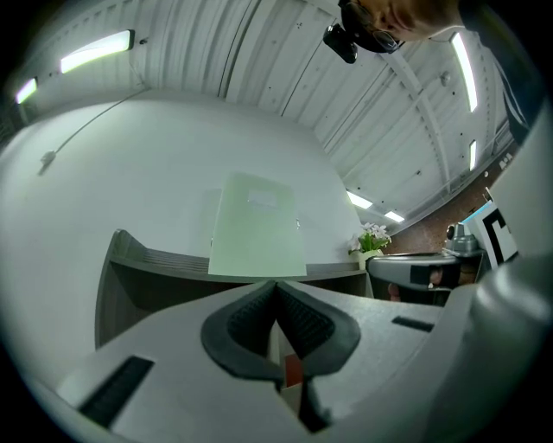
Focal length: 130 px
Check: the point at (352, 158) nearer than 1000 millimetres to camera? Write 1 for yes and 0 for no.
0
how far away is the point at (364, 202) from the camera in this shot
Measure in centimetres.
226.1 centimetres.
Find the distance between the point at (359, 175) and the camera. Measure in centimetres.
213.8 centimetres.
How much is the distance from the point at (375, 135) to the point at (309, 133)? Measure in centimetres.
111.2 centimetres.
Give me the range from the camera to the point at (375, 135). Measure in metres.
1.438 metres.
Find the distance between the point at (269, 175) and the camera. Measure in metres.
0.618 metres.
